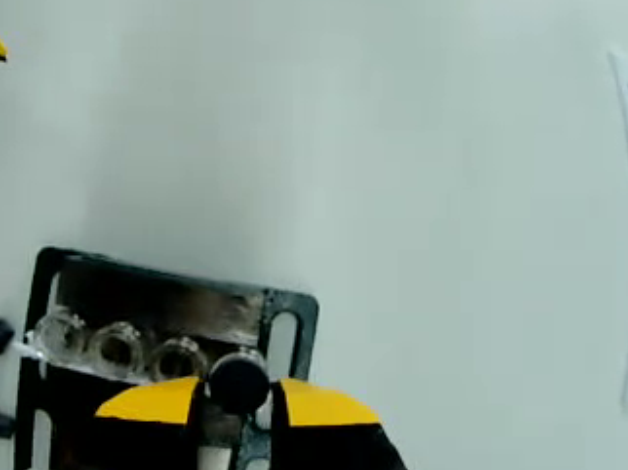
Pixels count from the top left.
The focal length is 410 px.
Between the point at (6, 254) and the point at (488, 274), the one lying at greater depth is the point at (488, 274).
Measured point to point, the point at (14, 51) and the point at (51, 145) are 7.4 cm apart.
In the real scene, the point at (6, 254) and the point at (586, 197) are separated by 36.5 cm, point to point.
Between the point at (517, 396) and the point at (488, 274), the distance is 8.2 cm.
